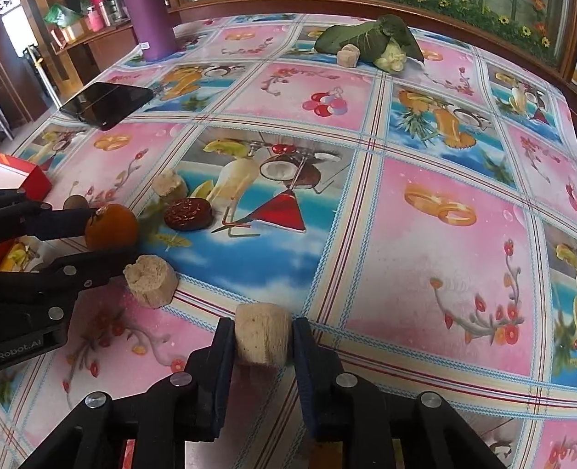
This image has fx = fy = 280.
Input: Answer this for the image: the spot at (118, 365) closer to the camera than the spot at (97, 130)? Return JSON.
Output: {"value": true}
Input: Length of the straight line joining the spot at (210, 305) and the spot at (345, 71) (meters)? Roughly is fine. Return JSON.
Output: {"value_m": 0.29}
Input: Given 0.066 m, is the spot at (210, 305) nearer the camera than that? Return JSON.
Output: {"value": false}
